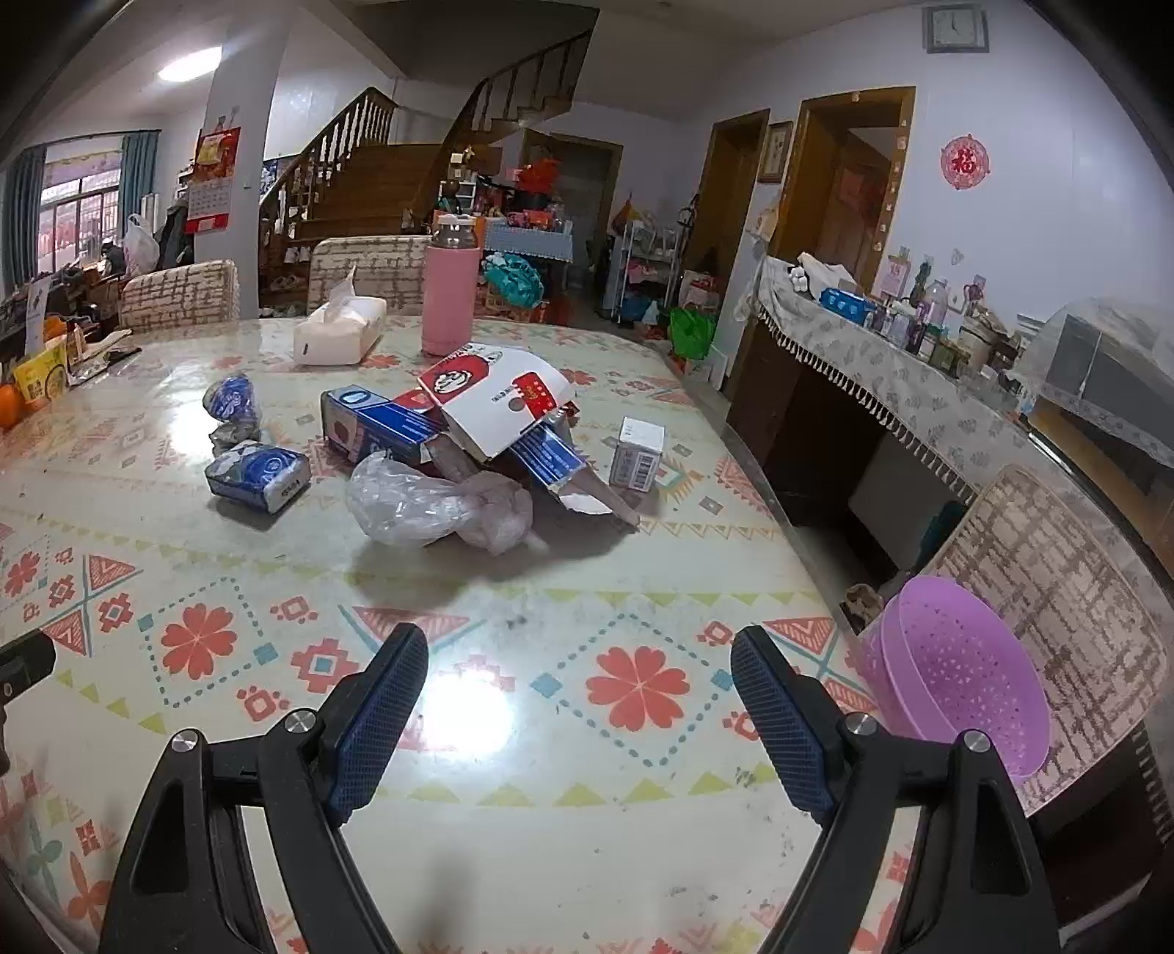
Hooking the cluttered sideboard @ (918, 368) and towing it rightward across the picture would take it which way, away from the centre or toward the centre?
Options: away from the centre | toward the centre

away from the centre

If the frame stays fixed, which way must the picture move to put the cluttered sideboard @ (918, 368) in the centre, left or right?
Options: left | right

left

